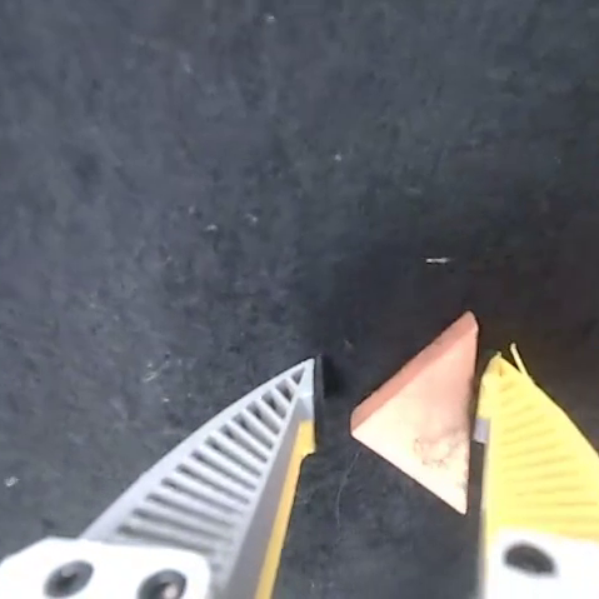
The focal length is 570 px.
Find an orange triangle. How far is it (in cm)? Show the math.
Location: (413, 420)
Edges: (360, 406), (469, 412)
Apparent size = sqrt((469 - 360)**2 + (412 - 406)**2) = 109 px
True size ~ 2.3 cm
Distance from the camera = focal length * true size / apparent size = 570 * 2.3 / 109 = 12.0 cm
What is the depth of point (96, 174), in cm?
10.2
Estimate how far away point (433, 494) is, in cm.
13.4
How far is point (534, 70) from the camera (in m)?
0.094
